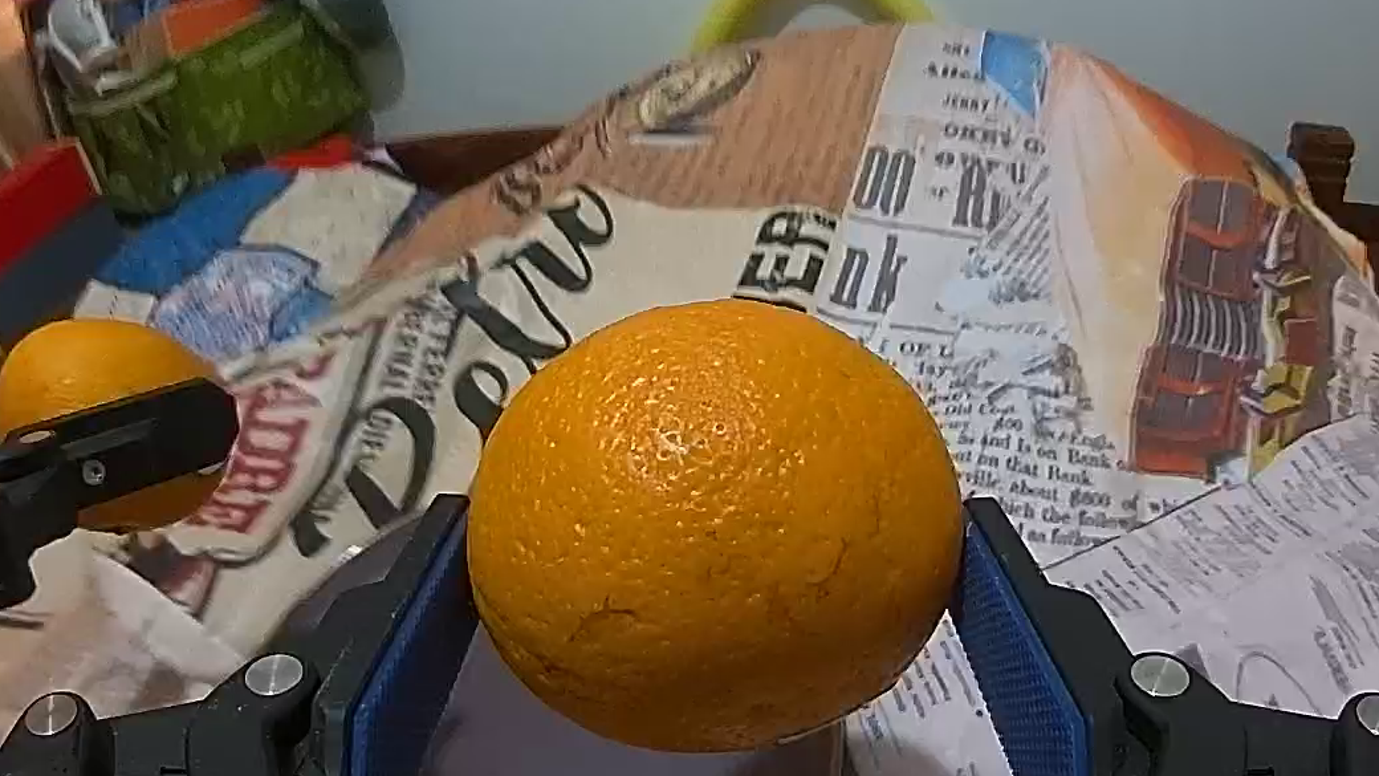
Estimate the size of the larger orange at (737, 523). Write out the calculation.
True span ≈ 6.2 cm
Edges: (469, 555), (959, 497)
Span in pixels = √((959 − 469)² + (555 − 497)²) = 493 px
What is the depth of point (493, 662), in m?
0.246
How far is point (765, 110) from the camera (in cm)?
52.5
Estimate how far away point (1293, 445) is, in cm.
27.8
